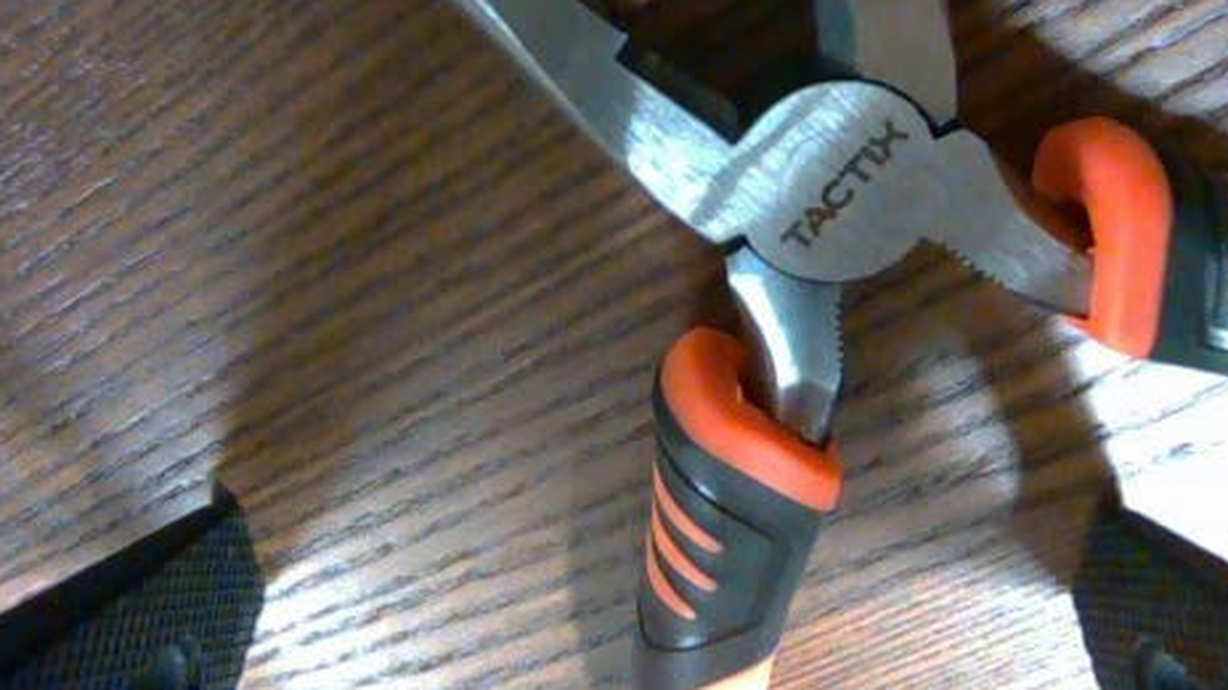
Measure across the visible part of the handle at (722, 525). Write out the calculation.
True size ≈ 1.5 cm
Edge pixels: (652, 520), (816, 533)
Size in the image = √((816 - 652)² + (533 - 520)²) = 165 px
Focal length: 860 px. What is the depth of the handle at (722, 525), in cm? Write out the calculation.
Depth = focal length × true size / size in the image = 860 × 1.5 / 165 = 7.8 cm
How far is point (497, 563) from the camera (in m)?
0.098
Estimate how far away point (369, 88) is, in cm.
7.6
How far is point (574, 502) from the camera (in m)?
0.094
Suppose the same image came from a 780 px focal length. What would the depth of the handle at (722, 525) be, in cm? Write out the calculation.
Depth = focal length × true size / size in the image = 780 × 1.5 / 165 = 7.1 cm
